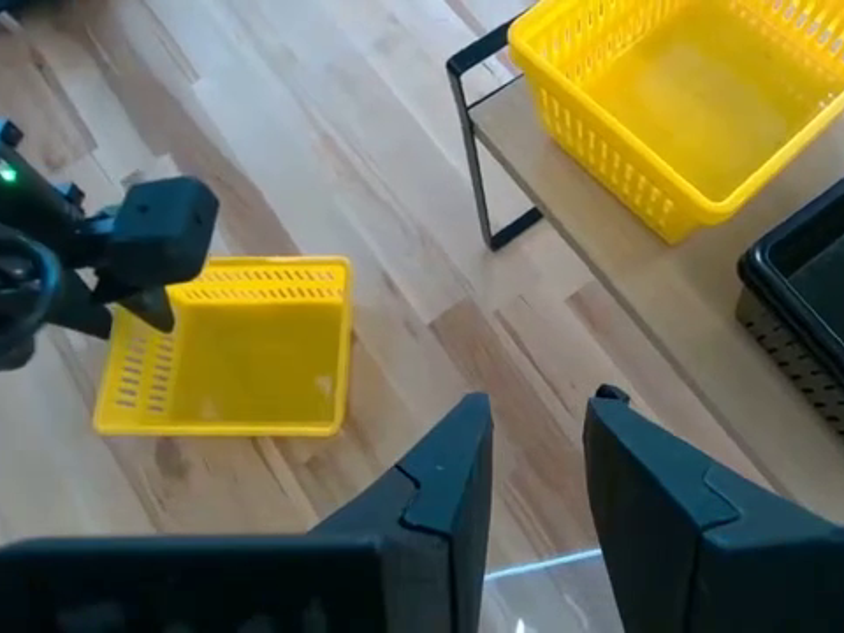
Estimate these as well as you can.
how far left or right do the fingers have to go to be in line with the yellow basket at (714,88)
Looks like 10.2 cm right.
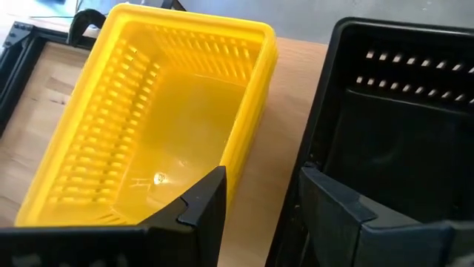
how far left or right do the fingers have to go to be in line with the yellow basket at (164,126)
Looks like 7.5 cm left.
